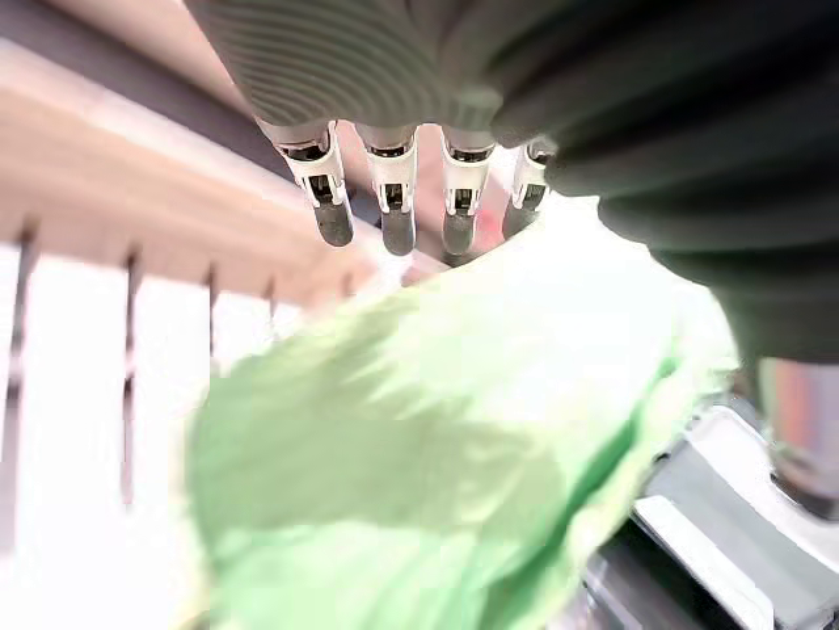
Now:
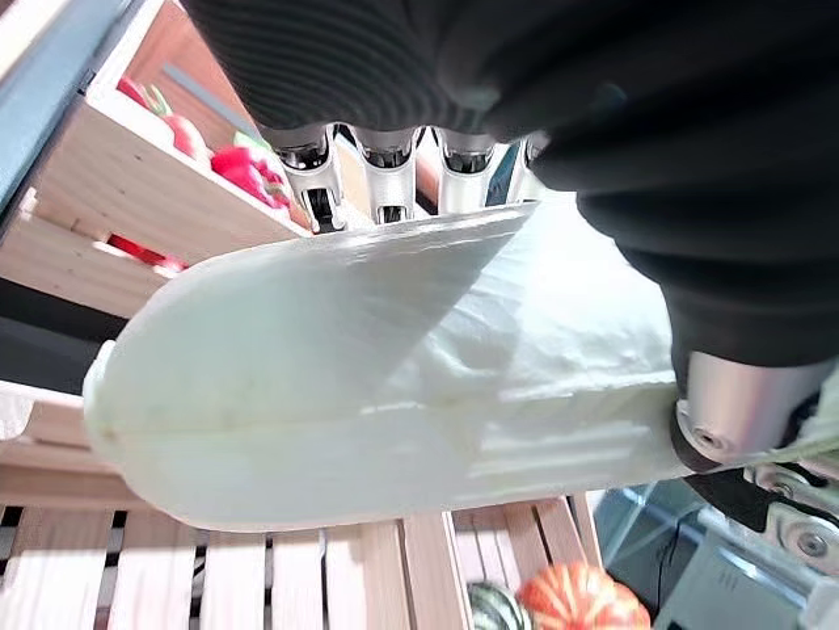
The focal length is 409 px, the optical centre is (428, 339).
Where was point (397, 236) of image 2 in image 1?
moved
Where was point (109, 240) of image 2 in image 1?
out of view
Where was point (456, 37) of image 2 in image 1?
on the gripper
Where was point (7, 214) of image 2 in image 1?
out of view
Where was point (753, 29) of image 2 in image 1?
on the gripper
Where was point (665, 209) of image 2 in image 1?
on the gripper
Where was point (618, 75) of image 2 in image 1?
on the gripper
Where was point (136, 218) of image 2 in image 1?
out of view
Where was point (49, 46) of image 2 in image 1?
out of view
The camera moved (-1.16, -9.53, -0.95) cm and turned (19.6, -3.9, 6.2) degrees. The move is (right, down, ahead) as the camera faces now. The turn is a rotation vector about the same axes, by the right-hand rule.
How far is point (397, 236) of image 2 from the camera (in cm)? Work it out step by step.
In image 1: it moved, so can't triangulate
Depth ≈ 10.7 cm
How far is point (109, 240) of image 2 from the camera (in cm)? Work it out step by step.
In image 1: out of view, so can't triangulate
Depth ≈ 28.9 cm
